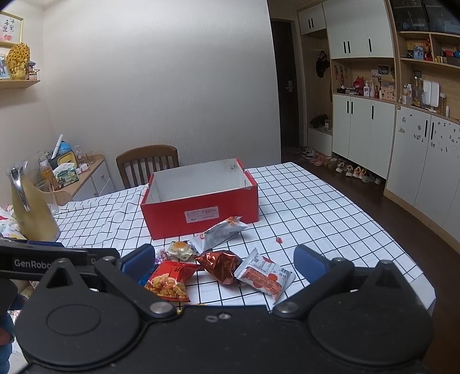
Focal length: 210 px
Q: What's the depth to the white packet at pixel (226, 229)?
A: 47.2 cm.
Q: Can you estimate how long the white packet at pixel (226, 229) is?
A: 11.7 cm.
